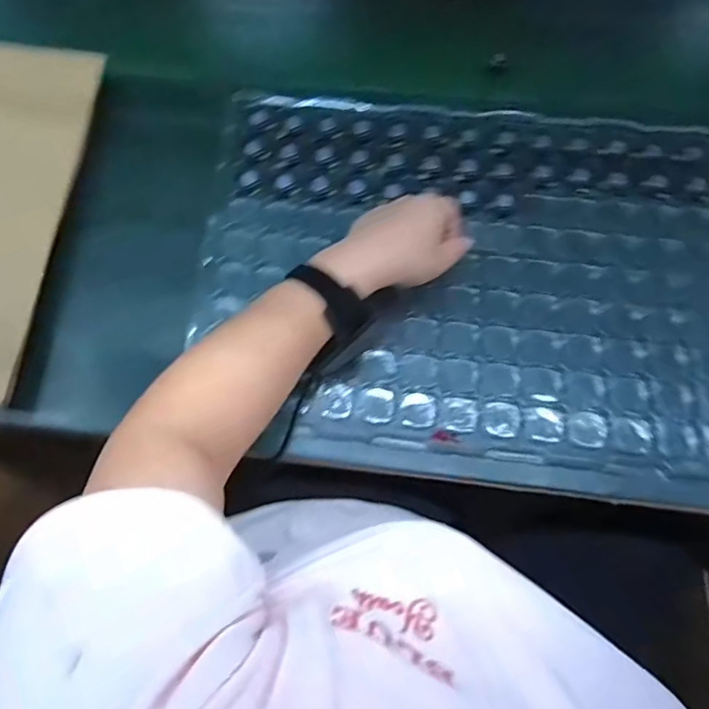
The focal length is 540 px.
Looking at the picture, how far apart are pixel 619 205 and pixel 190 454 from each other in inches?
19.53

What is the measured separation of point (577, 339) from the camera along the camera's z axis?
21.45 inches

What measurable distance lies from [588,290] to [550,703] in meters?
0.400

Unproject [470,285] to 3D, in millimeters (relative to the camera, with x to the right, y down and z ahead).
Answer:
(110, -71, 546)

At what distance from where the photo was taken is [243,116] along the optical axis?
56.4 cm

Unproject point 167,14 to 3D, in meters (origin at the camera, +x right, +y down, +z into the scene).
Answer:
(-0.351, -0.637, 0.922)

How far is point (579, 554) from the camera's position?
973mm

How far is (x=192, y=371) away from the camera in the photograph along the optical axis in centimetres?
34.6

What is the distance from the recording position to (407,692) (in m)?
0.207

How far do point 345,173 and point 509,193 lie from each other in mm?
169

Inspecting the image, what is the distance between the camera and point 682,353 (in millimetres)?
547

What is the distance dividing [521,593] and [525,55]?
3.800 ft

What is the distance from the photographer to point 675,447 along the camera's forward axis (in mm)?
513

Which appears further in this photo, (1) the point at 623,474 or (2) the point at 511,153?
(2) the point at 511,153

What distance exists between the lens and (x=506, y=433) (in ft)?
1.677

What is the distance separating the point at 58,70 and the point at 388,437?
2.829 feet

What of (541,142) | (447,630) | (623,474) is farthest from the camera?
(541,142)

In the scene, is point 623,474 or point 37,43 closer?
point 623,474

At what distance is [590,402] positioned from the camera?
524 mm

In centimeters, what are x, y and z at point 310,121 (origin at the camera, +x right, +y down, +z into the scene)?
(-5.0, -25.3, 56.0)

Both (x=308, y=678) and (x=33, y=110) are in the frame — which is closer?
(x=308, y=678)

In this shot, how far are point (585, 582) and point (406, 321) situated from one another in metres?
0.677

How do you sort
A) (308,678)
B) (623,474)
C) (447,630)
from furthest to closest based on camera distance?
(623,474) > (447,630) > (308,678)
